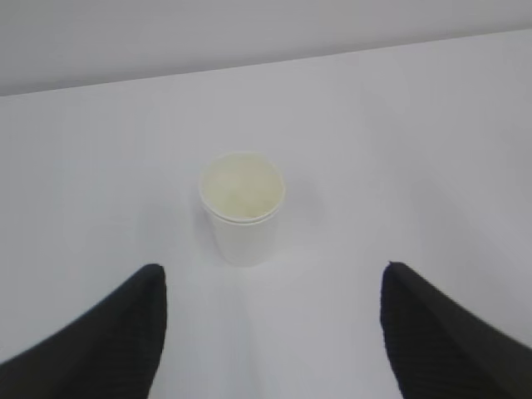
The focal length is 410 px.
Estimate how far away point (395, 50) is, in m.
0.609
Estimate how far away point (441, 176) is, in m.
0.446
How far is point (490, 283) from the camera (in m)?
0.362
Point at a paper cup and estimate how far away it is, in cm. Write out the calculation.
Position in the image: (241, 186)
Opposite edges: (230, 153), (265, 259)
Size in the image = sqrt((265 - 230)**2 + (259 - 153)**2) = 112 px
Physical size ~ 10.0 cm
Depth = focal length * physical size / size in the image = 410 * 10.0 / 112 = 36.6 cm
